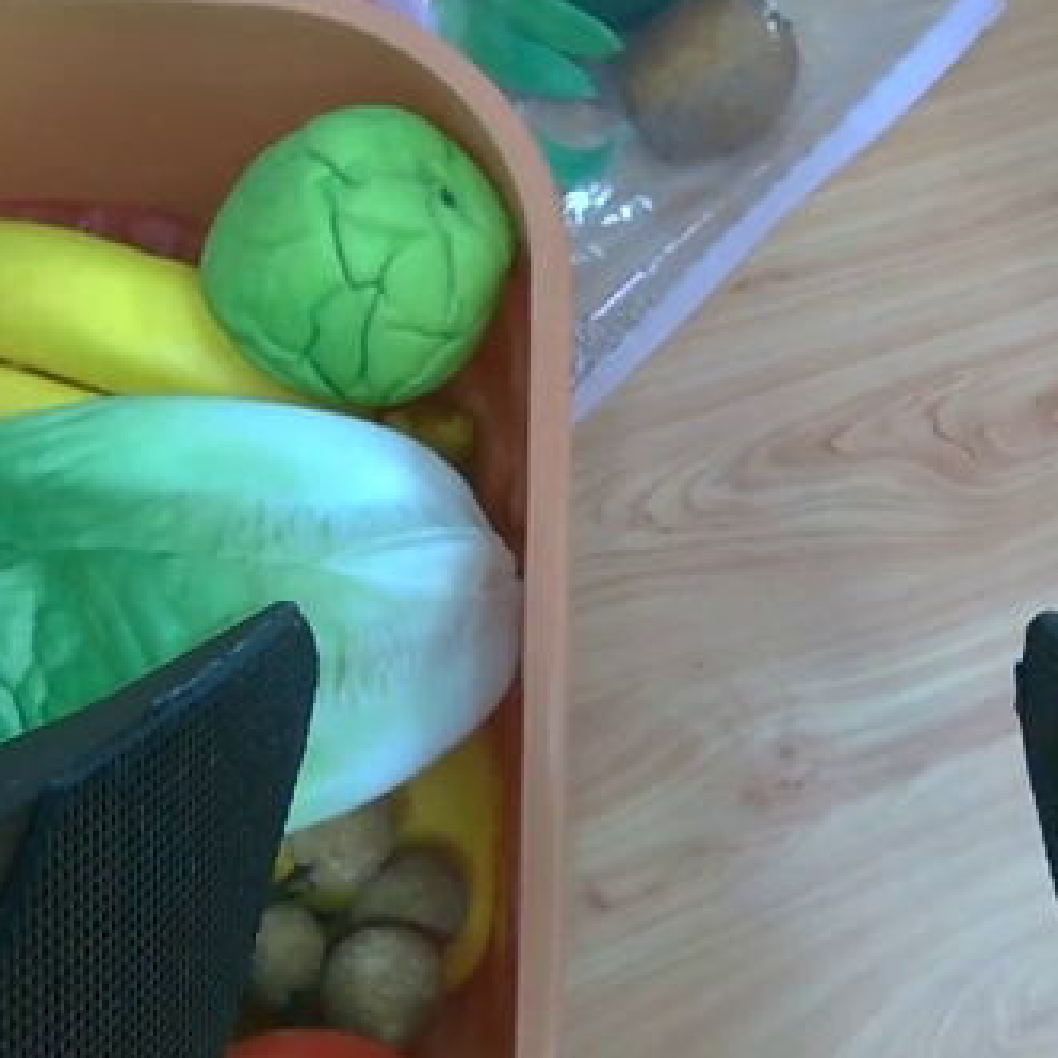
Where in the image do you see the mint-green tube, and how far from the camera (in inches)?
Mint-green tube not found.
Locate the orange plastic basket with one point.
(541,506)
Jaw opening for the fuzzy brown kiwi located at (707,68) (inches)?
2.6
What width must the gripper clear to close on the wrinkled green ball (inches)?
2.7
